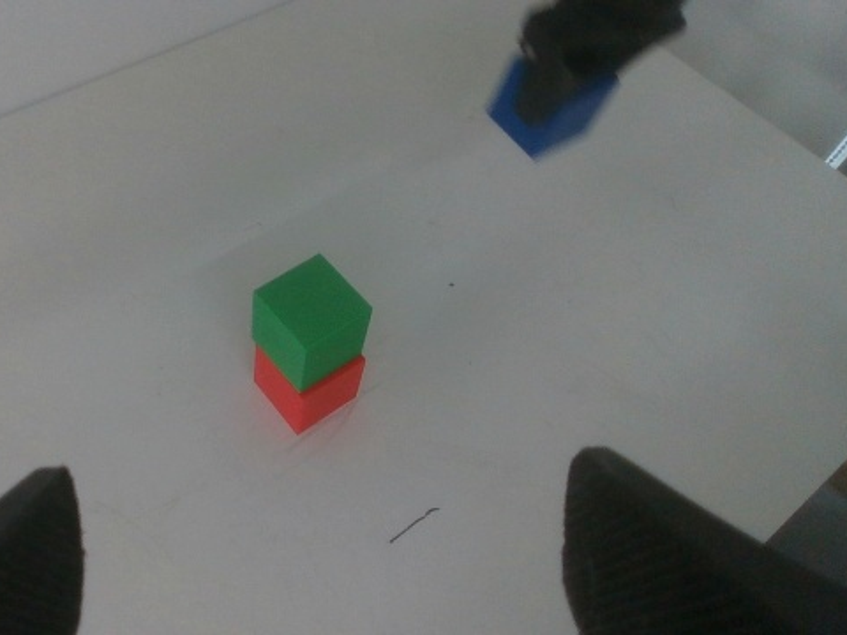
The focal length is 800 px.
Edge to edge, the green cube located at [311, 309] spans 6.6 centimeters.
